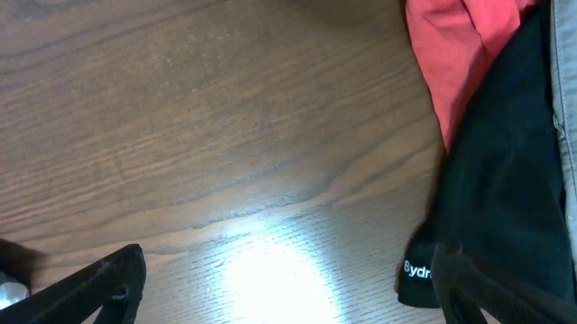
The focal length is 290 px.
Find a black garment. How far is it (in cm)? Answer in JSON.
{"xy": [498, 206], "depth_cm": 23.3}
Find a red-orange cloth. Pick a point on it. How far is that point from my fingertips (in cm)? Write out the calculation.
Where the fingertips would meet: at (285, 268), depth: about 9.5 cm
Red-orange cloth: at (462, 30), depth: about 22.2 cm
Forward = object depth - fingertip depth = 22.2 - 9.5 = 12.7 cm
Right of the fingertips: about 13.5 cm
Down from the fingertips: about -13.5 cm
Total distance = sqrt(forward^2 + right^2 + down^2) = sqrt(12.7^2 + 13.5^2 + (-13.5)^2) = 22.9 cm
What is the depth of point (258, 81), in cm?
24.2
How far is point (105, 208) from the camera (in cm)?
26.4
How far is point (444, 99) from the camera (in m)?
0.232
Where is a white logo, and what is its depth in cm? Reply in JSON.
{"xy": [421, 271], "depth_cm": 25.0}
